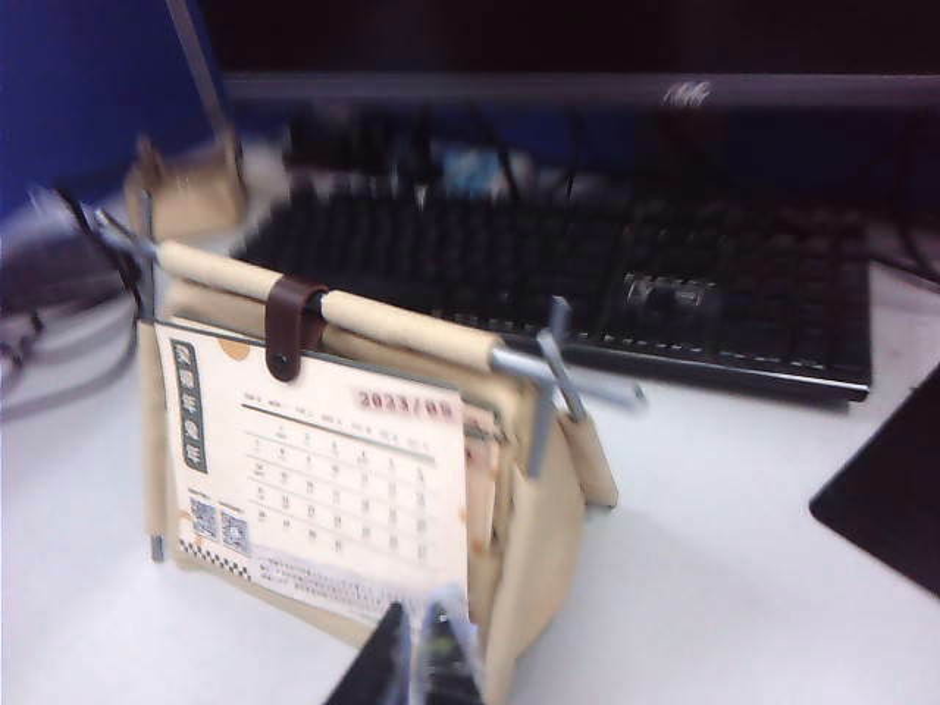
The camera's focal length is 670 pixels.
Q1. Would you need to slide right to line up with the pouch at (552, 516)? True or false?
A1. true

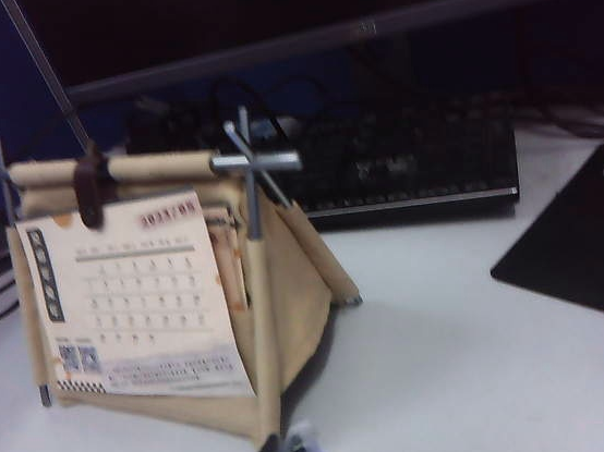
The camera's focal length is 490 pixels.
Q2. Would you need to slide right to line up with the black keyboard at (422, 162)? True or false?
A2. true

